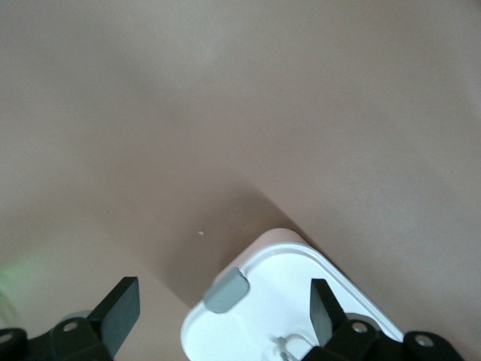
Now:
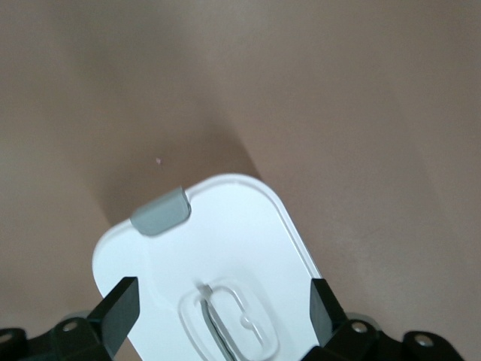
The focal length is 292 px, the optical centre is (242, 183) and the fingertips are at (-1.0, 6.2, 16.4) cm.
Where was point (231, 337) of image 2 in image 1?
out of view
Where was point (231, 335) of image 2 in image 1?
out of view
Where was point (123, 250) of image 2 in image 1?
[206, 327]
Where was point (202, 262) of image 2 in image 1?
[271, 320]
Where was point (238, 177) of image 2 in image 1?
[278, 246]
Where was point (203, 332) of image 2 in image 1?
out of view
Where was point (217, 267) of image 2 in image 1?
[285, 321]
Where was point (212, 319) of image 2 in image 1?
out of view
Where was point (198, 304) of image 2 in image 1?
[277, 354]
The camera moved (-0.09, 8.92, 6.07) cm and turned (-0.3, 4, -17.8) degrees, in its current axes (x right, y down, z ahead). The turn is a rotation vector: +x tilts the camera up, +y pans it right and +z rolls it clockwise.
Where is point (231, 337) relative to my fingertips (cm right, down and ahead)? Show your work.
In image 1: out of view, so can't triangulate
Estimated depth ≈ 33.7 cm
Right of the camera ≈ -1.4 cm
Down from the camera ≈ 17.9 cm
From the fingertips = (right, down, depth) − fingertips = (-1.4, 17.9, 33.7) − (-1.0, 6.2, 16.4) = (-0.4, 11.7, 17.3) cm
Would closing now pinch that exact spot? no
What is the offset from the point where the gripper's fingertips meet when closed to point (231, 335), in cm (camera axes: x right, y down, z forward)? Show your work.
In image 1: out of view, so can't triangulate
Estimated depth ≈ 33.7 cm
Right of the camera ≈ -1.4 cm
Down from the camera ≈ 17.7 cm
From the fingertips = (right, down, depth) − fingertips = (-1.4, 17.7, 33.7) − (-1.0, 6.2, 16.4) = (-0.4, 11.5, 17.3) cm
Would closing now pinch that exact spot? no
